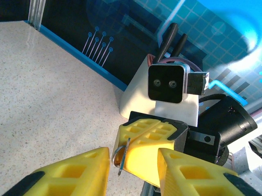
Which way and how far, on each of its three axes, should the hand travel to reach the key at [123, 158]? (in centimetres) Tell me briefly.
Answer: Roughly 0.6 cm left, 0.7 cm down and 0.5 cm forward.
